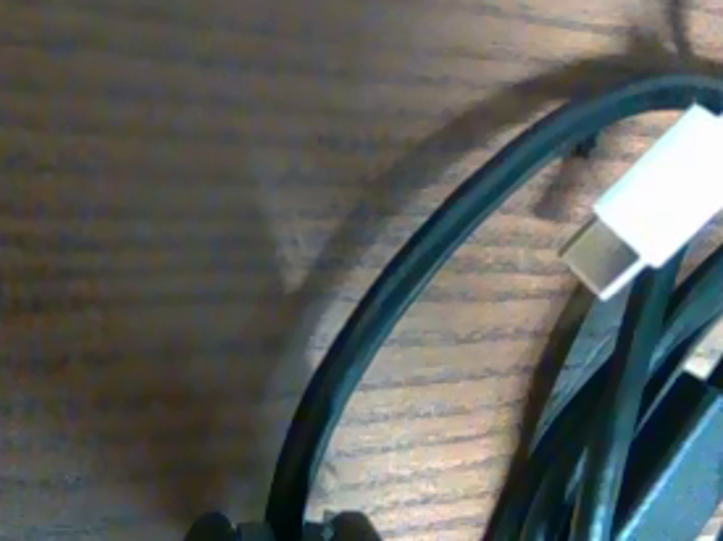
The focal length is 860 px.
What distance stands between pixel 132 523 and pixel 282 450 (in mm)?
19

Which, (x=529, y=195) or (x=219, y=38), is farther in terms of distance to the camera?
(x=529, y=195)

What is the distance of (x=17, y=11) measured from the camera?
0.238 feet

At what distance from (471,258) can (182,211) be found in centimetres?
3.9

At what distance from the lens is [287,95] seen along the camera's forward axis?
0.09 meters

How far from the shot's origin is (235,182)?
0.09 metres

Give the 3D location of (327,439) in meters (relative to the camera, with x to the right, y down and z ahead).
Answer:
(-0.004, 0.019, 0.096)

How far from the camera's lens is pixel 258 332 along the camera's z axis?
95 mm

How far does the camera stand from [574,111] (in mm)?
102

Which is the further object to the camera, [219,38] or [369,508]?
[369,508]

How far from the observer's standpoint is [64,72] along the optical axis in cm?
7.6

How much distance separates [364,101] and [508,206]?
0.03 m

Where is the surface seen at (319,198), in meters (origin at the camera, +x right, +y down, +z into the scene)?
(-0.005, -0.008, 0.094)

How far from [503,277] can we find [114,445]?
2.07 inches

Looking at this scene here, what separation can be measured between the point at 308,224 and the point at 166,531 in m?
0.04

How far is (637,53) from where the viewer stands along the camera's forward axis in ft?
0.37

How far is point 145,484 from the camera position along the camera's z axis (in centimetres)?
9.3

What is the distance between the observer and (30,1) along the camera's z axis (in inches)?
2.87

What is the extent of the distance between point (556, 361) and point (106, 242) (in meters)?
0.07

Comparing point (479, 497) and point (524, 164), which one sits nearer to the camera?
point (524, 164)

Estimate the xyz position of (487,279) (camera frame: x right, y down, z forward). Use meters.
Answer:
(0.016, 0.001, 0.110)
